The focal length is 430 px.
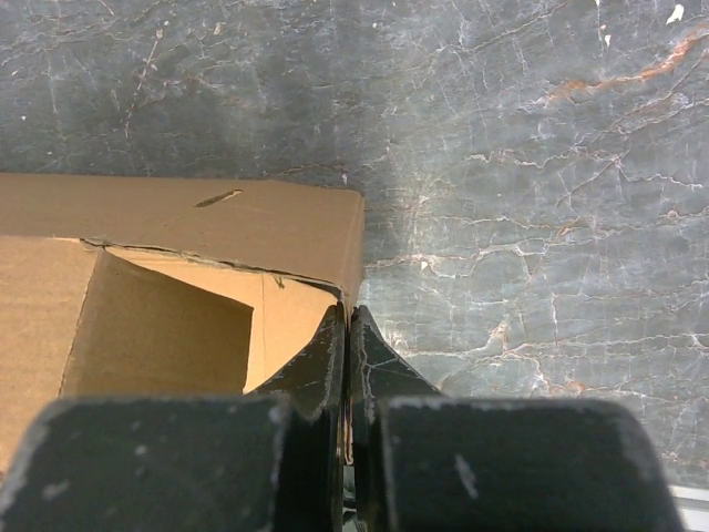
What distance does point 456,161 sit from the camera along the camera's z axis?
27.7 centimetres

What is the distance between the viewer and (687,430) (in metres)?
0.32

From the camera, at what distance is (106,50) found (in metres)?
0.27

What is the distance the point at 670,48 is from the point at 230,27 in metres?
0.26

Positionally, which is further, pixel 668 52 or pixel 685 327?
pixel 685 327

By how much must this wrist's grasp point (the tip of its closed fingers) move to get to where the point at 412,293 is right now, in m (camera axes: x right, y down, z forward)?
(0.043, 0.001, 0.154)

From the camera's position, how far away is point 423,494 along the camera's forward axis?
0.03 meters

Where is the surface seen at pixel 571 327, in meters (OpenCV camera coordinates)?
(0.154, 0.043, 0.305)

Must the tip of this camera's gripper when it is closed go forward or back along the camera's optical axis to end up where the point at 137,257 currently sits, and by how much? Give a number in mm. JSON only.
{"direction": "back", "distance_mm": 32}

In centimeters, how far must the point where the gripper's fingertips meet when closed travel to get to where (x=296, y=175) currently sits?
16.0

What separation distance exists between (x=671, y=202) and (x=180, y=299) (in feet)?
0.99

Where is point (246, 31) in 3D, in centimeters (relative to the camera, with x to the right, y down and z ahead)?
(-6.6, -14.4, 26.2)

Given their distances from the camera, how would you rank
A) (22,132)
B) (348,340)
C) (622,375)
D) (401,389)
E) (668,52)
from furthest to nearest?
1. (622,375)
2. (22,132)
3. (668,52)
4. (348,340)
5. (401,389)

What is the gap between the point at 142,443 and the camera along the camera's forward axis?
32 millimetres

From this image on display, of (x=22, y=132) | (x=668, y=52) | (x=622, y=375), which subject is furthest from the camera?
(x=622, y=375)

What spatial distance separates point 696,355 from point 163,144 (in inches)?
15.65

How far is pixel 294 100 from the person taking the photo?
271mm

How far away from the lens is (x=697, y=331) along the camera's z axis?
0.30 metres

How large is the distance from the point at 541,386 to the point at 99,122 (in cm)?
35.9

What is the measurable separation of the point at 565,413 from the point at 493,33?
0.28 meters

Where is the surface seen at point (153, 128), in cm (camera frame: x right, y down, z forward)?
(-13.1, -9.1, 28.0)

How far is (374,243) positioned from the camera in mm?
295

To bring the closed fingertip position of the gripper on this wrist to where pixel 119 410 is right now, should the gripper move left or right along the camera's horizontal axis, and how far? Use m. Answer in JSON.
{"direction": "left", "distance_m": 0.017}

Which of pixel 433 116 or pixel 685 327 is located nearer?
pixel 433 116

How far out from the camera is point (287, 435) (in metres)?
0.03

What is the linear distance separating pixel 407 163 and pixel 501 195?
0.07 m
